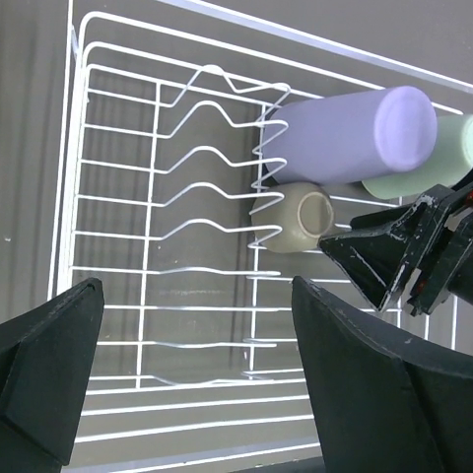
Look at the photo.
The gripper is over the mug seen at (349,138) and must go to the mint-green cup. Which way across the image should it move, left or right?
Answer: right
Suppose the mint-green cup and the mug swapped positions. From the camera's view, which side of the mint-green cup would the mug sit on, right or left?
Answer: right
